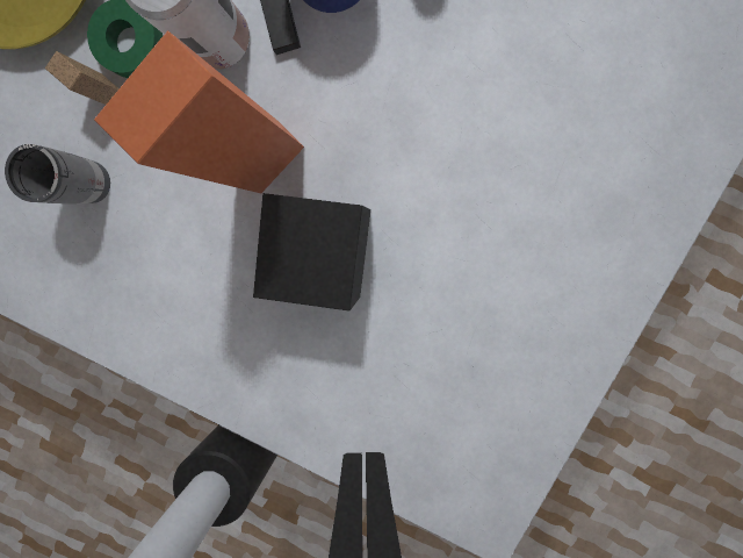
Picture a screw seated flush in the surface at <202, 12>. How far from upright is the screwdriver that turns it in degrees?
90
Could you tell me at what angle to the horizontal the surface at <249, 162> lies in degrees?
90
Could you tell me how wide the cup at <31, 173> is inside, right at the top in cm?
5
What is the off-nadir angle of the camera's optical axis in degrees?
8
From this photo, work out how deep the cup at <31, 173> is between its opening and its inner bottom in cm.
8
